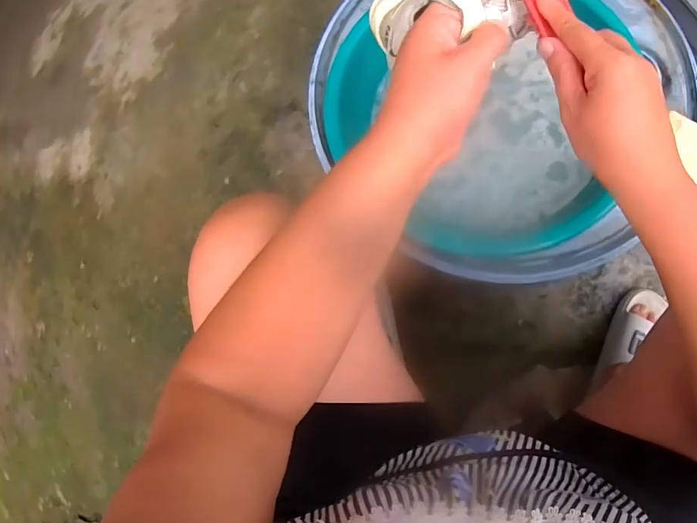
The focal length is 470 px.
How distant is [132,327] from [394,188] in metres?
0.856

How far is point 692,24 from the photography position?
0.538 metres

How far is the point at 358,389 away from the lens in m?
0.403

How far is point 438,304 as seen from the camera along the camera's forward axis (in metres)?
0.784

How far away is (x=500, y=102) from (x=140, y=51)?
3.183ft

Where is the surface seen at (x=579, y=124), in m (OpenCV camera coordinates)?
(0.143, -0.089, 0.263)

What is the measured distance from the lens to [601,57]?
0.240 metres

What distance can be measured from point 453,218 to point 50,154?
1.160 meters

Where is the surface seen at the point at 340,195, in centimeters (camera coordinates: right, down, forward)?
(-0.6, -4.1, 29.5)

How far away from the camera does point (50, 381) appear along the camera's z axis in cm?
102.7

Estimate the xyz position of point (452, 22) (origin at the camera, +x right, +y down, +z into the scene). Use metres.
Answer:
(0.062, -0.159, 0.277)

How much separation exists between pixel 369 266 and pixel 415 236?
23.6 cm

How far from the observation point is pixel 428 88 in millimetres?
273

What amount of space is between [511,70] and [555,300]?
40.9cm

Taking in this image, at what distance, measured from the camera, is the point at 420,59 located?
27.4cm

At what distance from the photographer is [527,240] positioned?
516mm

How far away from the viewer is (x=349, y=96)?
0.487 metres
